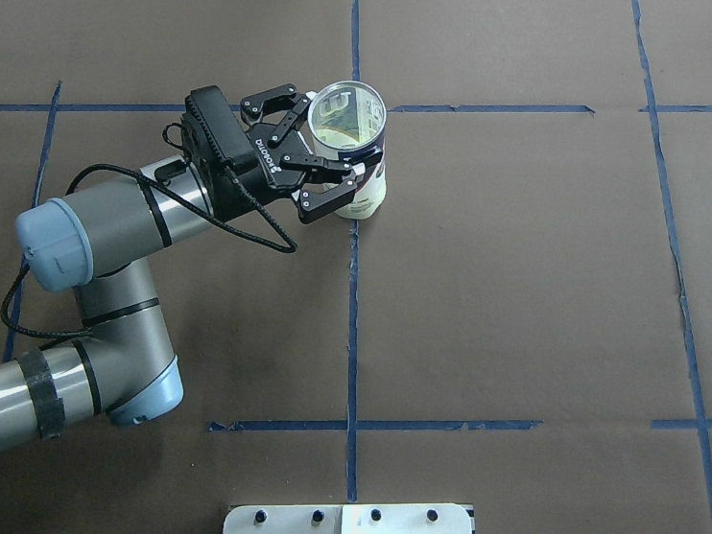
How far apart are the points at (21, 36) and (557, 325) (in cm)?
81.1
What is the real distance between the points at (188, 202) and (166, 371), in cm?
18.9
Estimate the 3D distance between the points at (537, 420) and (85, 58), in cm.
74.9
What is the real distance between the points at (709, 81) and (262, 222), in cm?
63.1
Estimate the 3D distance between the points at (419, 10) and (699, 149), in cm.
42.0
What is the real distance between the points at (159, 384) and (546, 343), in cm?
43.6
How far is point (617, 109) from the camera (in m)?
0.90
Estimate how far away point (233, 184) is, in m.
0.60
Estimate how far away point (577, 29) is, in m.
0.94
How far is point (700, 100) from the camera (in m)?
0.90
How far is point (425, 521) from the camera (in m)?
0.71
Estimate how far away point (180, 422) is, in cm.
75.5
